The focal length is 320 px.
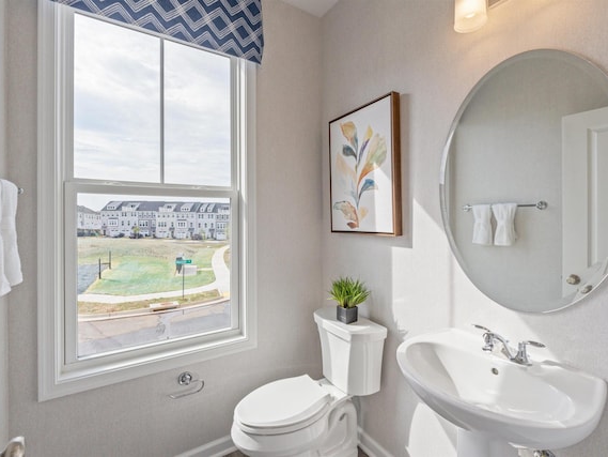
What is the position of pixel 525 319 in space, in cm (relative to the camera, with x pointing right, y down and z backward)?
(77, 31, -108)

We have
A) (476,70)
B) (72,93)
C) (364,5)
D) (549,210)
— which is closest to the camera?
(549,210)

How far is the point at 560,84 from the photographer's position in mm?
1007

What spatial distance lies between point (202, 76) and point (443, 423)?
212cm

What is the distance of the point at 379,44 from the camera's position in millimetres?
1660

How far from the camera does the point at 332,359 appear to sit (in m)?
1.69

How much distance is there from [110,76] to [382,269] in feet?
5.46

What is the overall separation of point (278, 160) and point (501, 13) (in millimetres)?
1252

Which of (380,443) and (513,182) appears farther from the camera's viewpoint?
(380,443)

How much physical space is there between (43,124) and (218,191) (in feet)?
2.64

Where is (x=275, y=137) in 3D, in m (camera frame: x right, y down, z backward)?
(-0.17, -0.55, -1.95)

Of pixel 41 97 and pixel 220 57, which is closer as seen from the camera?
pixel 41 97

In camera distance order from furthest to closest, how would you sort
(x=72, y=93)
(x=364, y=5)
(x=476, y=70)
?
(x=364, y=5), (x=72, y=93), (x=476, y=70)

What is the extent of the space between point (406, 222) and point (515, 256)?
0.50 meters

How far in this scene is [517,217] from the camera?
1.12 metres

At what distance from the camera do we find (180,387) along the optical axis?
1669 millimetres

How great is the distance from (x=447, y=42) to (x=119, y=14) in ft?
4.87

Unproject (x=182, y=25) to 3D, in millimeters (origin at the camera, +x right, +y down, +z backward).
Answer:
(-621, -1038, -1638)

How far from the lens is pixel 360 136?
5.70 feet

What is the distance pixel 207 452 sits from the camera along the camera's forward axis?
1.73 m

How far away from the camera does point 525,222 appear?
3.63 ft

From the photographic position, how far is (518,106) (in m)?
1.11

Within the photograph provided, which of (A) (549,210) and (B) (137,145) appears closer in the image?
(A) (549,210)
